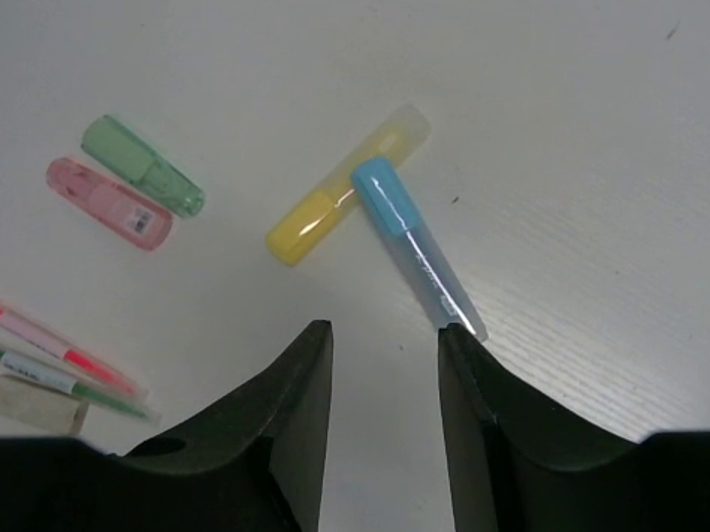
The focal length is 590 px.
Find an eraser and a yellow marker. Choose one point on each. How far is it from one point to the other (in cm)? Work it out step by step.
Eraser: at (17, 399), depth ≈ 33.6 cm
Yellow marker: at (326, 205), depth ≈ 33.6 cm
Difference across the image ≈ 21.1 cm
Depth difference = 33.6 − 33.6 = 0.0 cm
Distance = √(difference across the image² + depth difference²) = √(21.1² + 0.0²) = 21.1 cm
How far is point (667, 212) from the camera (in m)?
0.331
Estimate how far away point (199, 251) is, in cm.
34.8
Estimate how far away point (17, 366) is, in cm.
34.2
